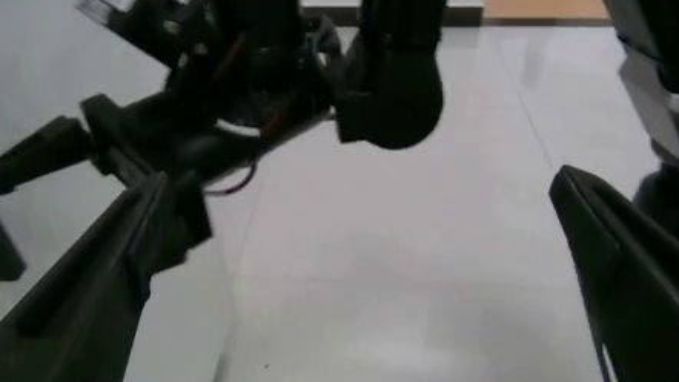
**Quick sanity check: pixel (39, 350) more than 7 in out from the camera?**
No

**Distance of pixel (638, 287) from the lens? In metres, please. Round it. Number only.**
0.09

